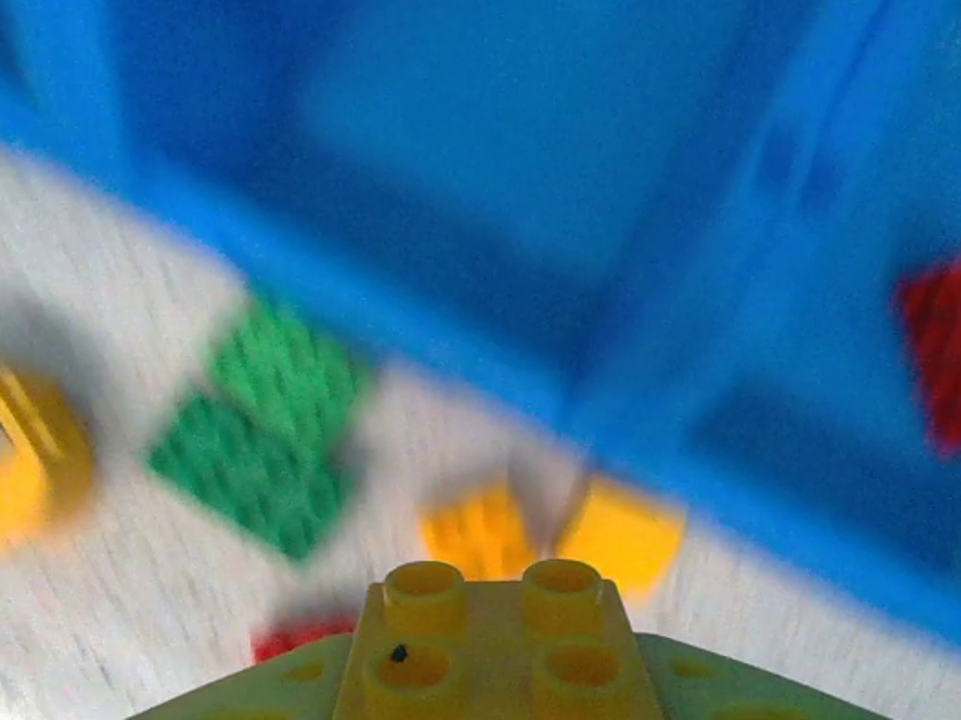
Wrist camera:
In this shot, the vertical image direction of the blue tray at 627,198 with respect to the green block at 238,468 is up.
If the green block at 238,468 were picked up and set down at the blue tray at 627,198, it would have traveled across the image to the right.
